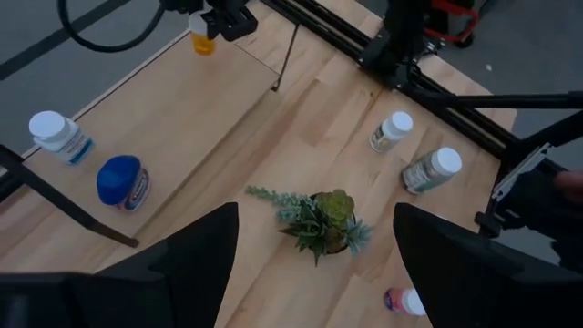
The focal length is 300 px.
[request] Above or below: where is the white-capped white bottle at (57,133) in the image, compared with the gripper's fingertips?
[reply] above
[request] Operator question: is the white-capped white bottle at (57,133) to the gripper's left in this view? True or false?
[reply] true
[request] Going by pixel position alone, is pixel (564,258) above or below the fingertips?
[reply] below
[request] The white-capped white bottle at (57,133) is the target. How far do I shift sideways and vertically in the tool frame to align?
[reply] left: 31.5 centimeters; down: 3.3 centimeters
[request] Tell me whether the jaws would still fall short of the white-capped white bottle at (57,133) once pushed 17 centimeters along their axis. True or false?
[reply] true
